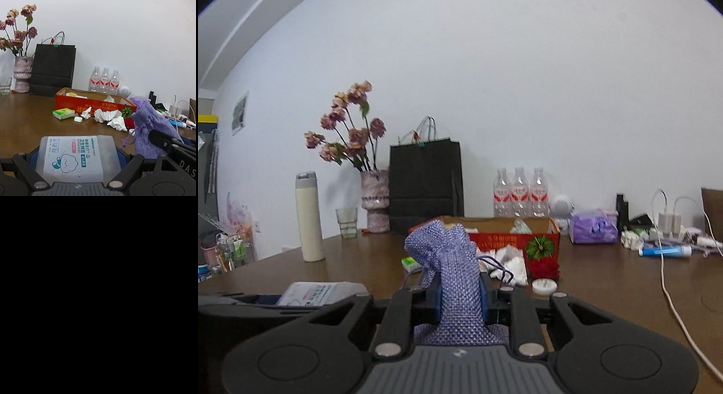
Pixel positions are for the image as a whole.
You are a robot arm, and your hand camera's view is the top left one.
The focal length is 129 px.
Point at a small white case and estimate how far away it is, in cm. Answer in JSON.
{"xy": [78, 119], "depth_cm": 43.9}
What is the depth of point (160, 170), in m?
0.066
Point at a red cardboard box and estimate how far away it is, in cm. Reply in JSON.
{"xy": [93, 103], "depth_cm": 48.5}
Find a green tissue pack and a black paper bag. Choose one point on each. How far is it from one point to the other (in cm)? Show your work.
Green tissue pack: pixel (63, 114), depth: about 43.5 cm
Black paper bag: pixel (53, 69), depth: about 71.8 cm
Gap across the image: about 28.8 cm
Depth gap = 71.8 - 43.5 = 28.3 cm
Total distance = sqrt(gap across the image^2 + depth gap^2) = sqrt(28.8^2 + 28.3^2) = 40.4 cm
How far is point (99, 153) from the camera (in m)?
0.119
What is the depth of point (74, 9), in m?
0.675
